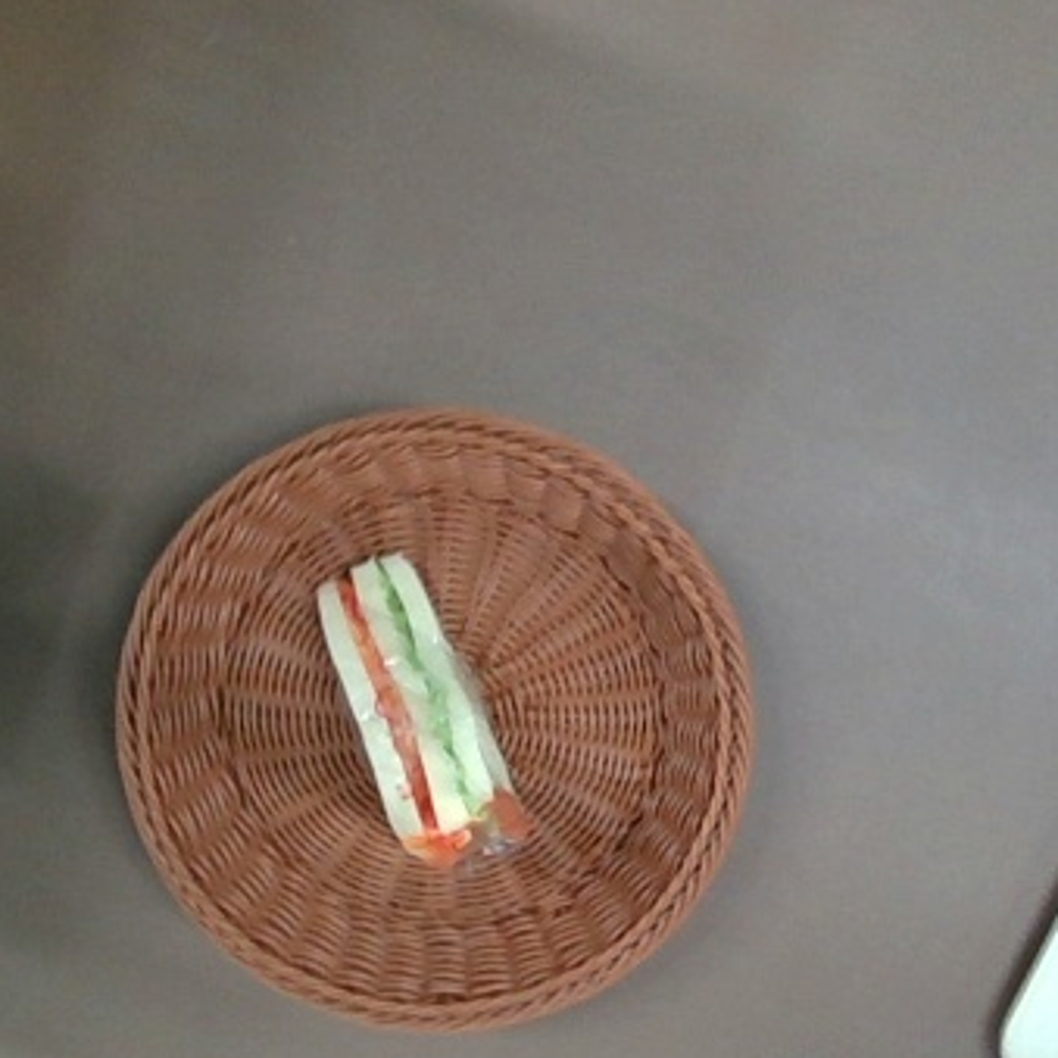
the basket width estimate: 0.292 meters
